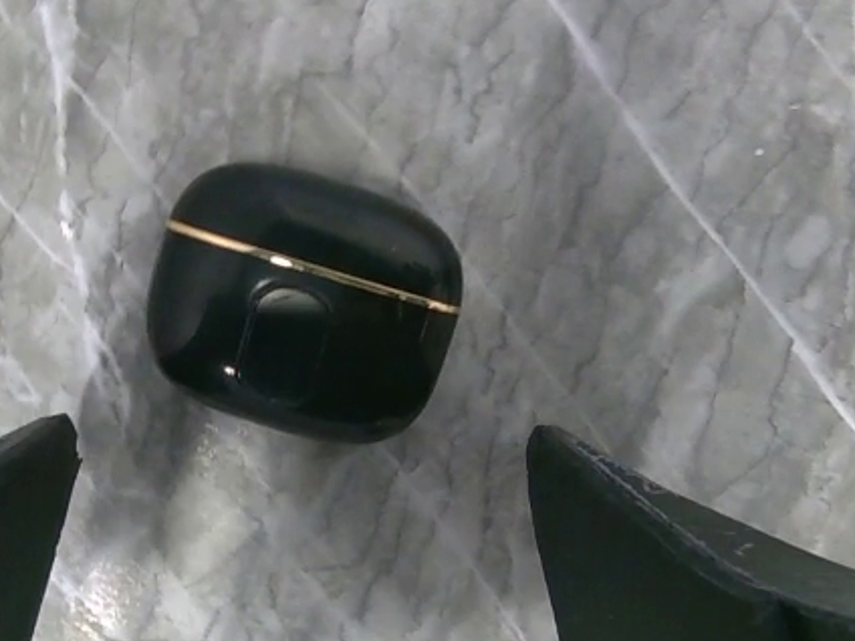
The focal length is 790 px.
(1) Tell me the gap between the fingertips and the black charging case @ (307, 295). Answer in centimeters.
Solution: 3.3 cm.
